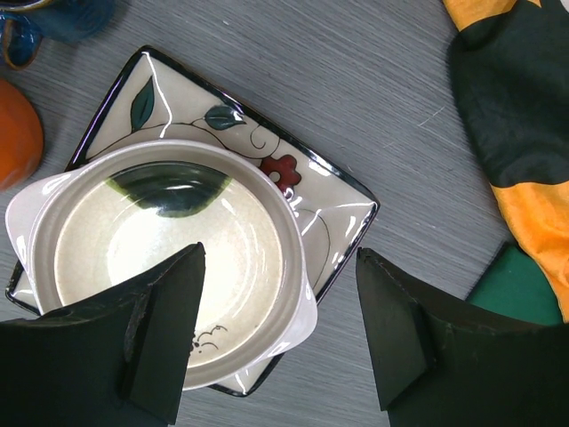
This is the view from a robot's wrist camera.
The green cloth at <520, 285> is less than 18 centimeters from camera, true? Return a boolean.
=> false
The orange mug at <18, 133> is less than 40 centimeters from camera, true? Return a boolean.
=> true
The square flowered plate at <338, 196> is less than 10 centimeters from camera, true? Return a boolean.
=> false
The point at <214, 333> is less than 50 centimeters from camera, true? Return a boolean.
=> true
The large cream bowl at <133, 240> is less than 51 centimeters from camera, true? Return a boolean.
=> true
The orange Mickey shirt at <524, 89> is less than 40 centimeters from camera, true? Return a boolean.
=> true
